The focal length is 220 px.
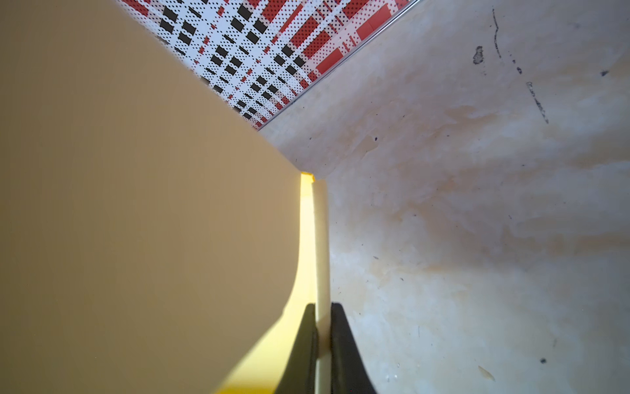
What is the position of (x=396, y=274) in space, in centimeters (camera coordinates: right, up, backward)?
(7.5, -7.4, -21.3)

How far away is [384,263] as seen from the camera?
226mm

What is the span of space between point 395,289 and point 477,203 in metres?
0.101

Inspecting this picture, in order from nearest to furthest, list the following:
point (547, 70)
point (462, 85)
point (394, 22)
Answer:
point (547, 70) → point (462, 85) → point (394, 22)

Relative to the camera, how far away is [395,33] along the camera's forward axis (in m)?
0.338

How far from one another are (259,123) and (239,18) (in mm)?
297

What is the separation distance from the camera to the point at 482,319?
158mm

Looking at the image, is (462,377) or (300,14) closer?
(462,377)

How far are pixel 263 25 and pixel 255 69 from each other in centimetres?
10.7

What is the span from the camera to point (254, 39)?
18.29 inches

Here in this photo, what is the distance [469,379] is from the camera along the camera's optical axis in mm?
153

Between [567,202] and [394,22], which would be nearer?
[567,202]

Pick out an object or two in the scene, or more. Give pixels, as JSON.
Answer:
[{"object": "broad panel", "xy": [136, 204]}]

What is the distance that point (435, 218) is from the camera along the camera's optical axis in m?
0.204

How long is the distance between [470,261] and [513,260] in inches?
1.05

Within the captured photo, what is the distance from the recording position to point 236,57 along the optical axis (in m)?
0.507

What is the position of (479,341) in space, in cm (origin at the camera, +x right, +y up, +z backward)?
(11.2, -9.9, -15.5)

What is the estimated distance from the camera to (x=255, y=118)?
0.683m
